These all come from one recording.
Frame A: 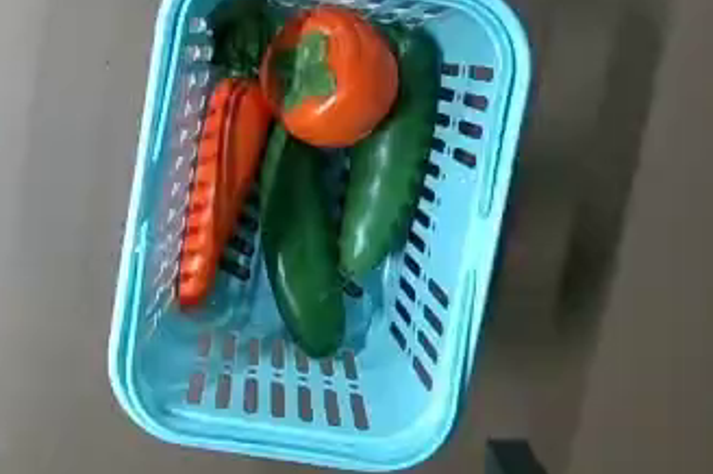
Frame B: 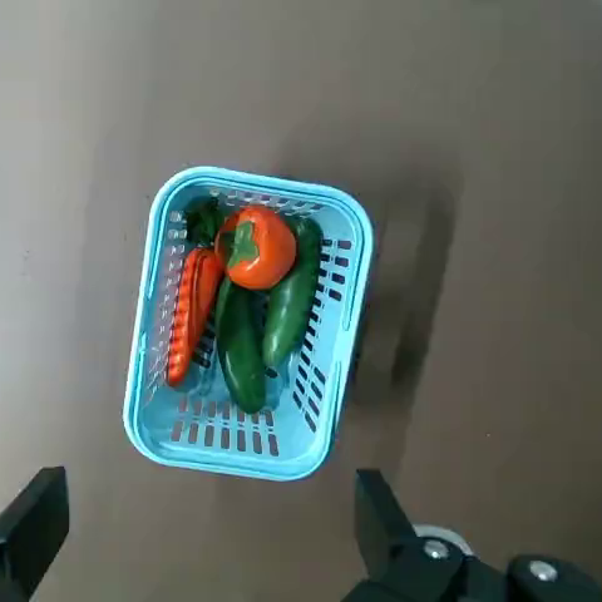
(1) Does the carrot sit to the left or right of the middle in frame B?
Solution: left
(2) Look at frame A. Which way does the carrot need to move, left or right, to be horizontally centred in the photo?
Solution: right
